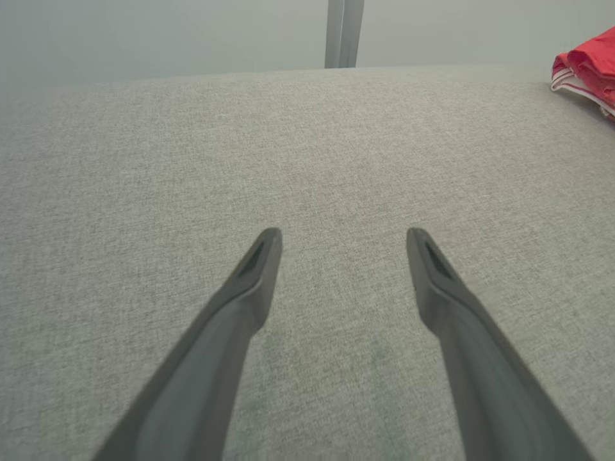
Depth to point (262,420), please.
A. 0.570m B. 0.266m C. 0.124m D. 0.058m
C

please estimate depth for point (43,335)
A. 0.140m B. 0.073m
A

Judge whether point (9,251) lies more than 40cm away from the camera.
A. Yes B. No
B

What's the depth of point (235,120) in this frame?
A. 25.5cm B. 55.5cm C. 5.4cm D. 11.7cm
A

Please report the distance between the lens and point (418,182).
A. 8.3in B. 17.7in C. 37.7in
A

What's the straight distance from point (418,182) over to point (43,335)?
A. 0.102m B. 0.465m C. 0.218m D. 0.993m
C

